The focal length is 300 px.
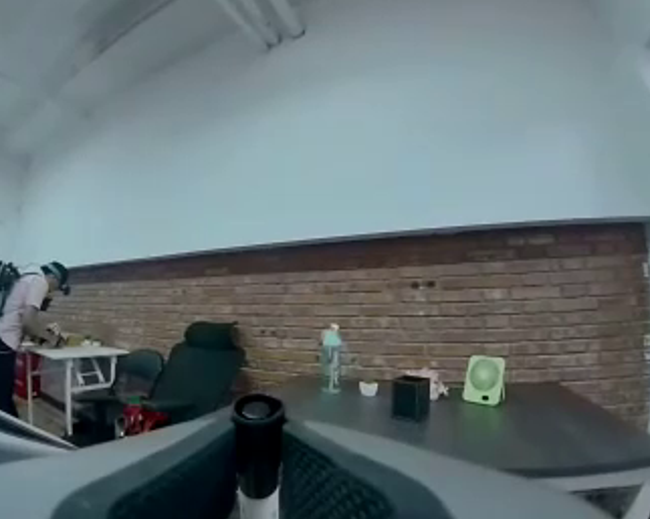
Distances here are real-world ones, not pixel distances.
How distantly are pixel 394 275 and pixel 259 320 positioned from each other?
2.512 ft

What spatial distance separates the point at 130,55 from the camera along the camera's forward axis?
6.621 ft

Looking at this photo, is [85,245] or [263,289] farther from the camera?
[85,245]

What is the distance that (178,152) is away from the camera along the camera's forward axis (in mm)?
1906

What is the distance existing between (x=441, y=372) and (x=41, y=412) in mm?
3457

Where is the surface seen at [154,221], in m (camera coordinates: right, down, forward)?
(-1.156, -0.278, 1.871)

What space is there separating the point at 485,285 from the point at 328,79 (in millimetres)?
1349

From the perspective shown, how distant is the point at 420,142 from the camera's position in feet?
4.599

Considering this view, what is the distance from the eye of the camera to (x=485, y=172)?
1.287 meters

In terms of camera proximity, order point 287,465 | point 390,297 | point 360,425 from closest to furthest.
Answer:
point 287,465, point 360,425, point 390,297

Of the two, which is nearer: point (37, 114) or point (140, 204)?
point (140, 204)

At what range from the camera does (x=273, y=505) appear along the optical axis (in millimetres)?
102

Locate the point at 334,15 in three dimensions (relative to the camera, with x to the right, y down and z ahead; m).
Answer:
(0.114, -1.559, 1.694)

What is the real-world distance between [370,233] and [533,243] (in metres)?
0.751

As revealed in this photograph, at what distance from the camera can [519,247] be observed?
131.5 cm

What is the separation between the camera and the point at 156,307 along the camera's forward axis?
1.920 metres

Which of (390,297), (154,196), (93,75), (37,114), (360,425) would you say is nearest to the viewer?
(360,425)

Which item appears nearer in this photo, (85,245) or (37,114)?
(85,245)

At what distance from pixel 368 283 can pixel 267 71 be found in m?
1.459

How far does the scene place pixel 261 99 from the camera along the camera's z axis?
1744mm

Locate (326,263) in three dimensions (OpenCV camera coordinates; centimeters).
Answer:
(0.6, 2.0, 158.9)

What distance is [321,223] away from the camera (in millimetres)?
1483

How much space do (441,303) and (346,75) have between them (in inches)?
50.94
